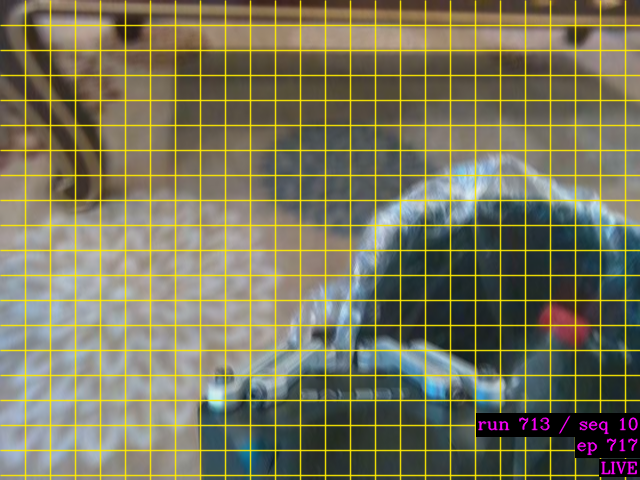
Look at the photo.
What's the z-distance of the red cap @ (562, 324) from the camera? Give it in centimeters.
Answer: 22.3 centimeters
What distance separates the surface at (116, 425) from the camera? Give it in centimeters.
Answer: 45.2 centimeters
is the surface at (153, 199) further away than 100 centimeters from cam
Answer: No
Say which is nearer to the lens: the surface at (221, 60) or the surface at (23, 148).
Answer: The surface at (23, 148)
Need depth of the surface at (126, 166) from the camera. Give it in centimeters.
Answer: 75.1 centimeters
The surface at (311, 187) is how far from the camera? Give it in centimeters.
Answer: 76.3 centimeters
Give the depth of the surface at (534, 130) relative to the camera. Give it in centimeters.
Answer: 99.1 centimeters
